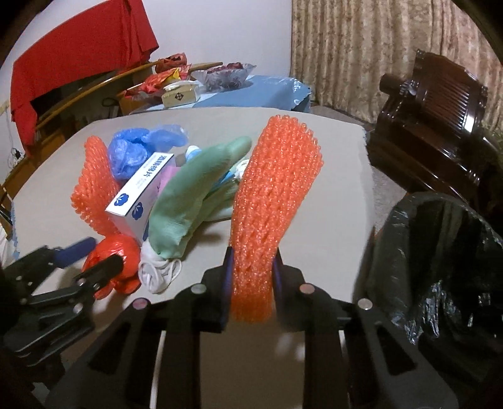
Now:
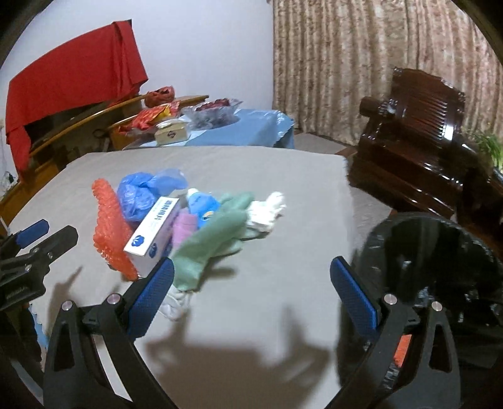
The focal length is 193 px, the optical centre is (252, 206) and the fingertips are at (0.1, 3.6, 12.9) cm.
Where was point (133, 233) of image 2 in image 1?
[118, 192]
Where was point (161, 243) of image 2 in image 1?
[148, 203]
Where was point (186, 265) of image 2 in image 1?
[164, 225]
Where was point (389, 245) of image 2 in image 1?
[413, 225]
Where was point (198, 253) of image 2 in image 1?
[176, 210]
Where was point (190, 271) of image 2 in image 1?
[169, 233]
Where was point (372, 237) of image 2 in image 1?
[396, 212]
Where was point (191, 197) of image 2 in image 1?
[190, 154]
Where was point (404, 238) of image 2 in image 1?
[426, 221]
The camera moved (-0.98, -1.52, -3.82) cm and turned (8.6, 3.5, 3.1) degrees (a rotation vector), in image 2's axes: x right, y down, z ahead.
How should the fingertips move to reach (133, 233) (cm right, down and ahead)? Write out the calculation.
Same point in image 1: (118, 192)
Lens distortion: too large to triangulate
Depth ≈ 21.0 cm
Right of the camera ≈ -15.1 cm
Down from the camera ≈ 3.5 cm
From the fingertips = (right, down, depth) - fingertips = (-15.1, 3.5, 21.0) - (0.1, 3.6, 12.9) = (-15.2, -0.1, 8.1) cm
If I closed now, would that point be between the fingertips? no
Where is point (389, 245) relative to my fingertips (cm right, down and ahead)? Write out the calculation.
Same point in image 1: (413, 225)
Lens distortion: too large to triangulate
Depth ≈ 20.6 cm
Right of the camera ≈ 18.4 cm
Down from the camera ≈ 5.2 cm
From the fingertips = (right, down, depth) - fingertips = (18.4, 5.2, 20.6) - (0.1, 3.6, 12.9) = (18.3, 1.6, 7.7) cm
If I closed now, would that point be between the fingertips? no
